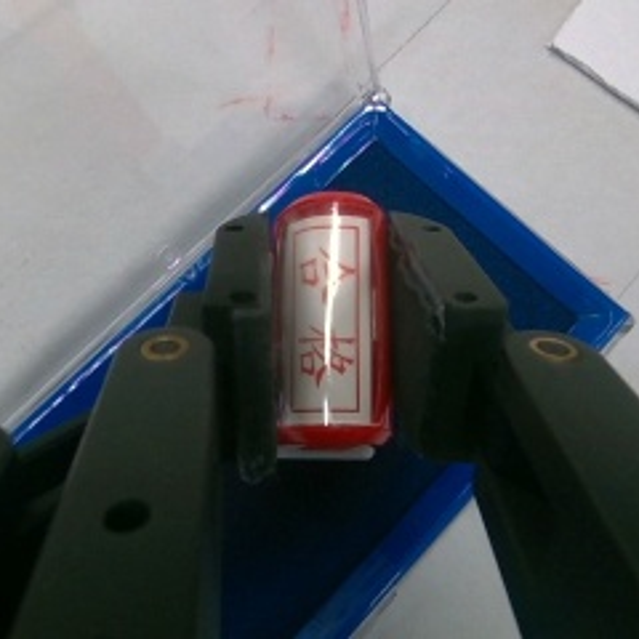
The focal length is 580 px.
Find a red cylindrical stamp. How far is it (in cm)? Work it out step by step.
Pixel: (331, 278)
Endpoints: (330, 192), (334, 448)
Size in the image = sqrt((334 - 330)^2 + (448 - 192)^2) = 256 px
Actual size: about 4.7 cm
Depth = focal length * actual size / size in the image = 580 * 4.7 / 256 = 10.6 cm
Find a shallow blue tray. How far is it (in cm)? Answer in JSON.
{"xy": [336, 525], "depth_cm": 12.6}
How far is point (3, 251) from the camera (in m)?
0.155
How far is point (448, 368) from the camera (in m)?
0.085
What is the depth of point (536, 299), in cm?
13.8
